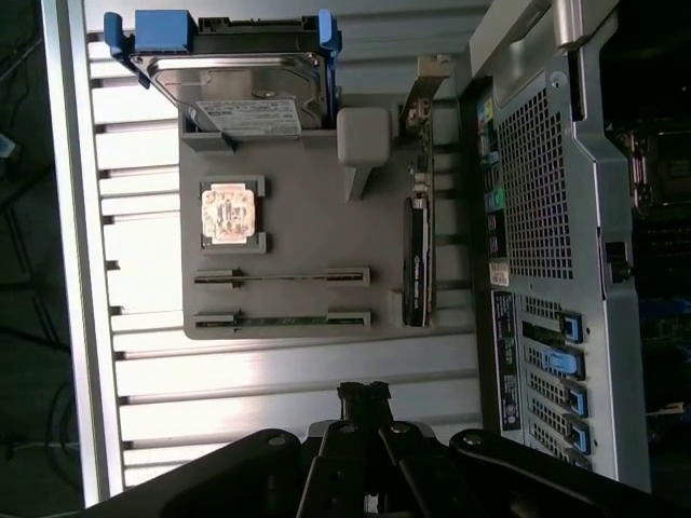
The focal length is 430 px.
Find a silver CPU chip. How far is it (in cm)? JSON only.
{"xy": [229, 213], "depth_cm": 34.7}
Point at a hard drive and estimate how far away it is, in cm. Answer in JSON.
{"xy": [255, 78], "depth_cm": 23.4}
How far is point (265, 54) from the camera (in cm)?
21.5
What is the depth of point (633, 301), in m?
0.204
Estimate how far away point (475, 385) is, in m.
0.372
